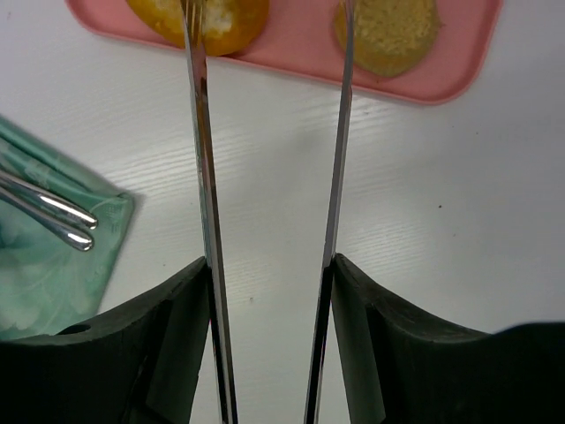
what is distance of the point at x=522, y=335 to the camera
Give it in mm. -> Approximately 33 millimeters
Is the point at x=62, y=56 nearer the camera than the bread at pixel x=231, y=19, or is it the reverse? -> The bread at pixel x=231, y=19
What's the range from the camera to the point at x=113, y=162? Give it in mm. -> Approximately 286 millimeters
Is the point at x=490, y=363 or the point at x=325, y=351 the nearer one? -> The point at x=490, y=363
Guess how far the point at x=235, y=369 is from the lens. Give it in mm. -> Approximately 322 millimeters
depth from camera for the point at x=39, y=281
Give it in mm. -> Approximately 310 millimeters
